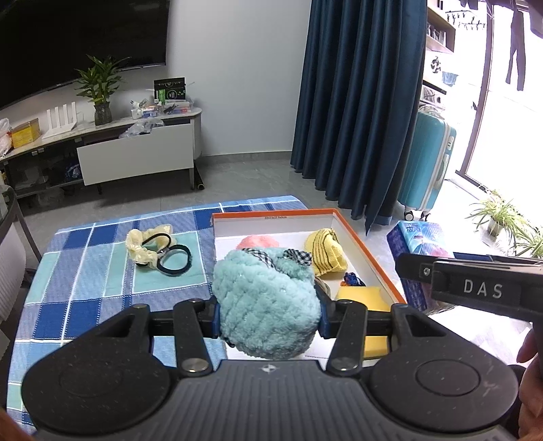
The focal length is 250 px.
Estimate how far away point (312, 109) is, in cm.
140.1
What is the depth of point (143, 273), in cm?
35.6
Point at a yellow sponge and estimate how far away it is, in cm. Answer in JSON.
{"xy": [376, 346], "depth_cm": 23.9}
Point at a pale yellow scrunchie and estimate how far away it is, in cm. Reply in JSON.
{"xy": [329, 257], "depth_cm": 35.4}
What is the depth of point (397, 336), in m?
0.069
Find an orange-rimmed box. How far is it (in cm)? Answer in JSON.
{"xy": [289, 227], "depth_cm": 46.1}
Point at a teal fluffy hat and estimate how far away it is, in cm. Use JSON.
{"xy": [270, 307], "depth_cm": 9.7}
